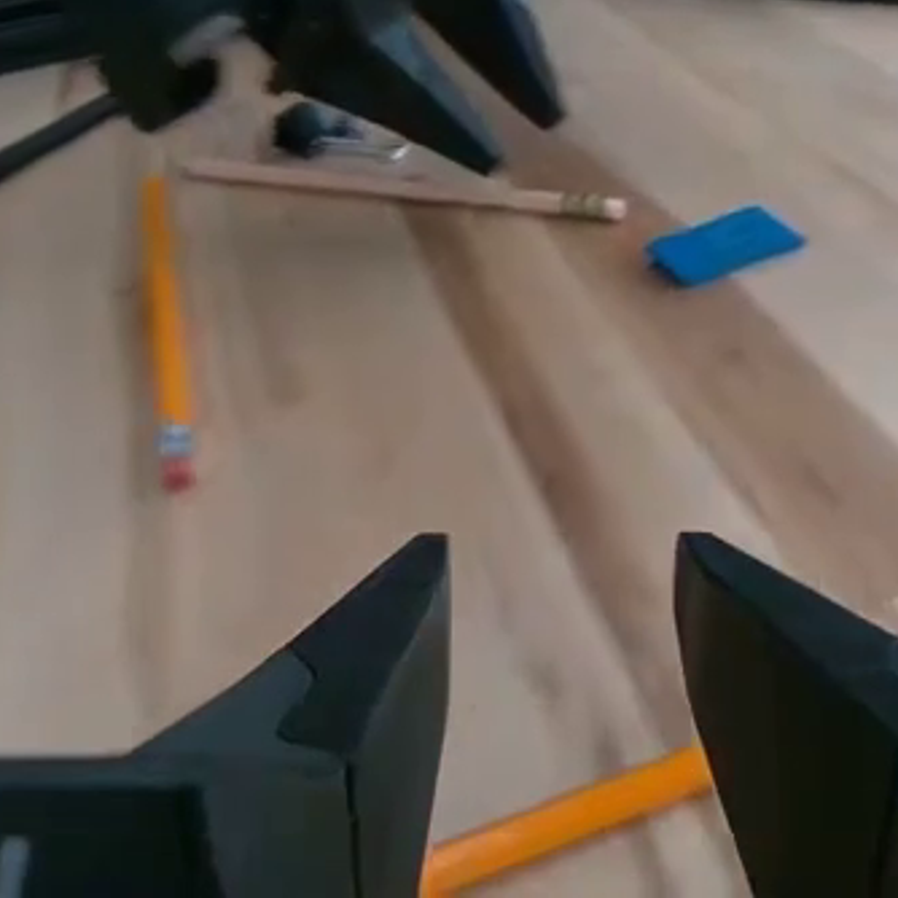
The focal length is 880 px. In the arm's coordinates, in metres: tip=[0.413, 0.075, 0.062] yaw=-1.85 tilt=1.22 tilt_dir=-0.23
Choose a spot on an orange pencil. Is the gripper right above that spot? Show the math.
Orange pencil: at (563, 826)
Where the gripper would land: (612, 811)
Error right in the picture ≈ -0.010 m
Error up in the picture ≈ -0.003 m
Picture right, in the arm's axes = (cos(yaw), sin(yaw)) = (cos(-1.85), sin(-1.85)) = (-0.276, -0.961)
Picture up, in the arm's axes = (-sin(yaw), cos(yaw)) = (0.961, -0.276)
Move = error right * picture right + error up * picture up = -0.010 * (-0.276, -0.961) + (-0.003) * (0.961, -0.276) = (0.000, 0.010) m
Target = tip + move = (0.413, 0.075) + (0.000, 0.010) = (0.413, 0.085) m
Length of the move = sqrt(0.000^2 + 0.010^2) = 0.010 m
Lined up (within 0.02 m)? 0.010 < 0.02, so yes
